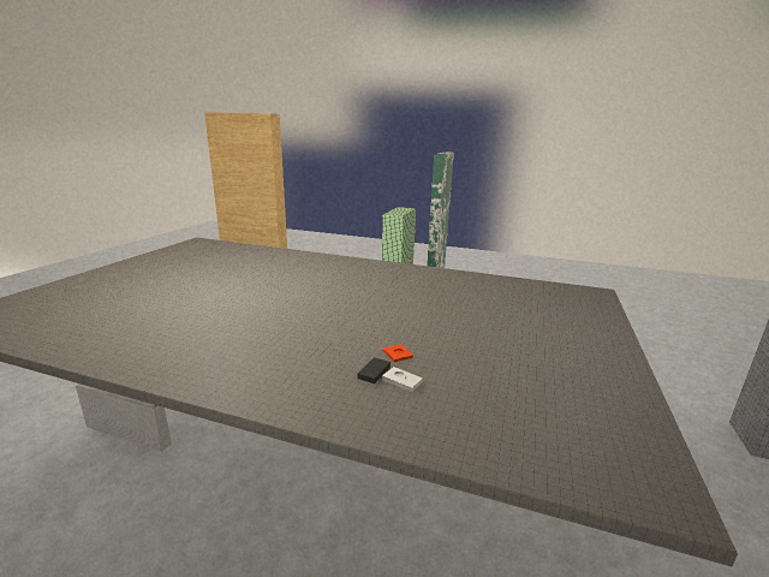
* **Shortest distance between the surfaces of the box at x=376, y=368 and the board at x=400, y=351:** 1.0in
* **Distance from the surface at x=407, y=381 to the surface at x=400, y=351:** 6.1in
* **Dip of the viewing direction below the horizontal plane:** 21 deg
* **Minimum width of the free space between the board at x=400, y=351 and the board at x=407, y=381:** 1.6in
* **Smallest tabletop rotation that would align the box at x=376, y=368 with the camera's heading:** 26 deg
